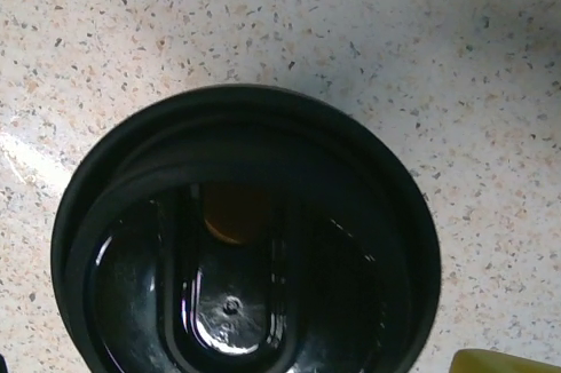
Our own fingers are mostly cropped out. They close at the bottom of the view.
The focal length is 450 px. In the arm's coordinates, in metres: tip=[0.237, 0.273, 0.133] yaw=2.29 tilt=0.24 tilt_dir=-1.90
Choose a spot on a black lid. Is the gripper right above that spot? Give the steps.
Black lid: pixel (244, 316)
Where the gripper would land: (223, 370)
Error right in the image ≈ 0.003 m
Error up in the image ≈ 0.012 m
Image right, in the arm's axes = (cos(yaw), sin(yaw)) = (cos(2.29), sin(2.29)) = (-0.659, 0.752)
Image up, in the arm's axes = (-sin(yaw), cos(yaw)) = (-0.752, -0.659)
Move = error right × image right + error up × image up = 0.003 × (-0.659, 0.752) + 0.012 × (-0.752, -0.659) = (-0.011, -0.006) m
Goal = tip + move = (0.237, 0.273) + (-0.011, -0.006) = (0.226, 0.267) m
Length of the move = √((-0.011)² + (-0.006)²) = 0.013 m
Lined up (within 0.02 m)? 0.013 < 0.02, so yes
